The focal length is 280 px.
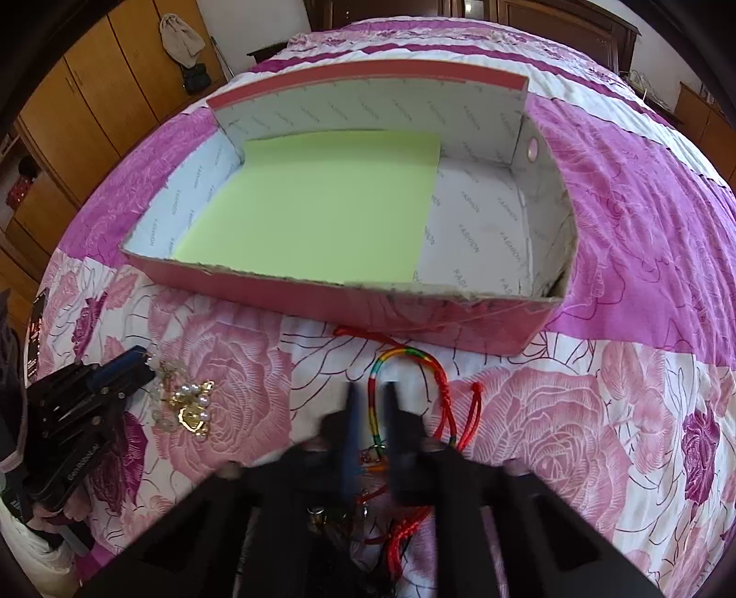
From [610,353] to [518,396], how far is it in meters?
0.063

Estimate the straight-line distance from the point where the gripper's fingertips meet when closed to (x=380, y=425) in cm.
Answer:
1.7

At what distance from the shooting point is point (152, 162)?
12.30 inches

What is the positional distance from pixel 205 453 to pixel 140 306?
136mm

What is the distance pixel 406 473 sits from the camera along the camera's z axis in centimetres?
7.0

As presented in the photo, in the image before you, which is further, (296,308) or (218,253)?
(218,253)

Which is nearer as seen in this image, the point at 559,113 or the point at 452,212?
the point at 452,212

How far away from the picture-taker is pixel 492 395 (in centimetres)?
11.7

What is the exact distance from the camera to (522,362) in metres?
0.121

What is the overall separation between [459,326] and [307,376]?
0.074 m

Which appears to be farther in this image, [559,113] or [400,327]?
[559,113]

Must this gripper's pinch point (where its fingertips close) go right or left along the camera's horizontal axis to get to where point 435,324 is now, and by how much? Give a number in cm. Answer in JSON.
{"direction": "right", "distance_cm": 2.5}

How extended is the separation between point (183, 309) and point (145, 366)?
49 mm

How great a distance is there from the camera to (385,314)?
0.109m

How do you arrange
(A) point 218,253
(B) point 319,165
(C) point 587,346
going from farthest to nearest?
(B) point 319,165 → (A) point 218,253 → (C) point 587,346

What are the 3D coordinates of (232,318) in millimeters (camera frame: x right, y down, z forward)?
(-83, -1, 158)

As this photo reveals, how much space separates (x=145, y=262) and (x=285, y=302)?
112mm

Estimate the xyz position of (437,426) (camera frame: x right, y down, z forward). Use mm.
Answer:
(30, 46, 114)

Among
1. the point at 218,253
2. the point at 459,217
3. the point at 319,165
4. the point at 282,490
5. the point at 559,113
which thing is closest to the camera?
the point at 282,490

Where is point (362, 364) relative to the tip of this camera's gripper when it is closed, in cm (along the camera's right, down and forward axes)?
(-0.4, -1.6, 0.1)

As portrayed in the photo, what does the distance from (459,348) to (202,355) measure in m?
0.146

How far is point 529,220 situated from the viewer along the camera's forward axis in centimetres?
14.8

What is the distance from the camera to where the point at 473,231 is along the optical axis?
6.12 inches

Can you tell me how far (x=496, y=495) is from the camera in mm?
61

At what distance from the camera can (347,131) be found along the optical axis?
198 mm

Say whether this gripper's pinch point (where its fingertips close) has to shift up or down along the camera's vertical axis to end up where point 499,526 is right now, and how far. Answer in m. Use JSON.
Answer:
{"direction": "down", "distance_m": 0.018}

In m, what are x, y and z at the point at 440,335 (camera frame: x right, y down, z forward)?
(0.030, 0.006, 0.116)
